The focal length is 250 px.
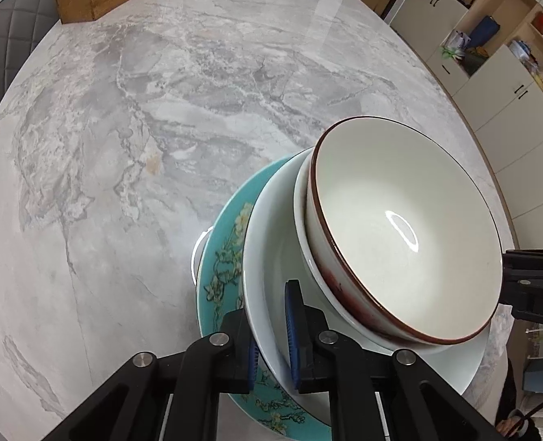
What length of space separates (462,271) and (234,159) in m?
0.187

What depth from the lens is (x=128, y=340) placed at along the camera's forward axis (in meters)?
0.141

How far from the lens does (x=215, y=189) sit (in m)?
0.194

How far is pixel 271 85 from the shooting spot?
0.249 metres

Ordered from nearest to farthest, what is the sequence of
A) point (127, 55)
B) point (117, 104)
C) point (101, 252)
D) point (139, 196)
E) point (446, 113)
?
point (101, 252)
point (139, 196)
point (117, 104)
point (127, 55)
point (446, 113)

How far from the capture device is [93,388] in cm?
11.9

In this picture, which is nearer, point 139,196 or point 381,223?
point 381,223

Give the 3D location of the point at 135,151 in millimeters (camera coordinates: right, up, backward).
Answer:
(-118, 61, -191)

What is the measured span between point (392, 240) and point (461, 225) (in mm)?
45

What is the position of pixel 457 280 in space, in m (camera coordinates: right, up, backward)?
(0.104, -0.033, -0.110)

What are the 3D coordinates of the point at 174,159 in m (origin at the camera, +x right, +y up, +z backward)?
(-0.081, 0.051, -0.195)

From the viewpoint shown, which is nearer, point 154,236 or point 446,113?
point 154,236

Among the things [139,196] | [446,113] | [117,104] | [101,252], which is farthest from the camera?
[446,113]

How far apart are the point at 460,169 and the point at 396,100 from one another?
247 mm

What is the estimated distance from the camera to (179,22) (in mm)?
274

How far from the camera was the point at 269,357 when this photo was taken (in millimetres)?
80

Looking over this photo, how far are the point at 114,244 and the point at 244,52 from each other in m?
0.264

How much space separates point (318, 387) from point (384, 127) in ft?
0.398

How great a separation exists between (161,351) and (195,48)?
12.81 inches

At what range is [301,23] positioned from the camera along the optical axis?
33.0 centimetres

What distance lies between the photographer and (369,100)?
0.919 ft

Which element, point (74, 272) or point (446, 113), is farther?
point (446, 113)

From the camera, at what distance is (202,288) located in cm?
12.4
